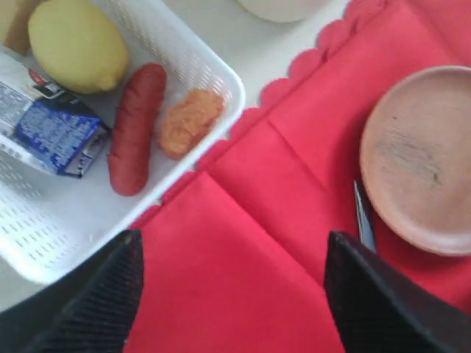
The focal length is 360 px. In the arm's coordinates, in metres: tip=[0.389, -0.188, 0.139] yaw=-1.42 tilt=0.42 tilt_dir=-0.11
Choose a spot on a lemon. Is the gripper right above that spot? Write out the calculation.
Lemon: pixel (77, 44)
Going straight down, the gripper lands at: (213, 212)
Error right in the picture ≈ -0.086 m
Error up in the picture ≈ 0.106 m
Picture right, in the arm's axes = (cos(yaw), sin(yaw)) = (cos(-1.42), sin(-1.42)) = (0.150, -0.989)
Picture up, in the arm's axes = (-sin(yaw), cos(yaw)) = (0.989, 0.150)
Move = error right × picture right + error up × picture up = -0.086 × (0.150, -0.989) + 0.106 × (0.989, 0.150) = (0.092, 0.101) m
Target = tip + move = (0.389, -0.188) + (0.092, 0.101) = (0.481, -0.087) m
Distance to move = √(0.092² + 0.101²) = 0.137 m
Lined up (within 0.02 m)? 0.137 ≥ 0.02, so no
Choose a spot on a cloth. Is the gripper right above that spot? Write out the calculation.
Cloth: pixel (233, 238)
Going straight down, the gripper lands at: (213, 212)
Error right in the picture ≈ 0.015 m
Error up in the picture ≈ -0.020 m
Picture right, in the arm's axes = (cos(yaw), sin(yaw)) = (cos(-1.42), sin(-1.42)) = (0.150, -0.989)
Picture up, in the arm's axes = (-sin(yaw), cos(yaw)) = (0.989, 0.150)
Move = error right × picture right + error up × picture up = 0.015 × (0.150, -0.989) + (-0.020) × (0.989, 0.150) = (-0.018, -0.018) m
Target = tip + move = (0.389, -0.188) + (-0.018, -0.018) = (0.371, -0.206) m
Distance to move = √((-0.018)² + (-0.018)²) = 0.025 m
Lined up (within 0.02 m)? 0.025 ≥ 0.02, so no
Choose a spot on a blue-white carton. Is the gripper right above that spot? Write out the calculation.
Blue-white carton: pixel (55, 129)
Going straight down, the gripper lands at: (213, 212)
Error right in the picture ≈ -0.097 m
Error up in the picture ≈ 0.054 m
Picture right, in the arm's axes = (cos(yaw), sin(yaw)) = (cos(-1.42), sin(-1.42)) = (0.150, -0.989)
Picture up, in the arm's axes = (-sin(yaw), cos(yaw)) = (0.989, 0.150)
Move = error right × picture right + error up × picture up = -0.097 × (0.150, -0.989) + 0.054 × (0.989, 0.150) = (0.039, 0.104) m
Target = tip + move = (0.389, -0.188) + (0.039, 0.104) = (0.428, -0.084) m
Distance to move = √(0.039² + 0.104²) = 0.111 m
Lined up (within 0.02 m)? 0.111 ≥ 0.02, so no
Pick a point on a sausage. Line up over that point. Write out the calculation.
Sausage: pixel (136, 129)
Going straight down, the gripper lands at: (213, 212)
Error right in the picture ≈ -0.054 m
Error up in the picture ≈ 0.059 m
Picture right, in the arm's axes = (cos(yaw), sin(yaw)) = (cos(-1.42), sin(-1.42)) = (0.150, -0.989)
Picture up, in the arm's axes = (-sin(yaw), cos(yaw)) = (0.989, 0.150)
Move = error right × picture right + error up × picture up = -0.054 × (0.150, -0.989) + 0.059 × (0.989, 0.150) = (0.050, 0.062) m
Target = tip + move = (0.389, -0.188) + (0.050, 0.062) = (0.439, -0.126) m
Distance to move = √(0.050² + 0.062²) = 0.080 m
Lined up before moving (within 0.02 m)? 0.080 ≥ 0.02, so no
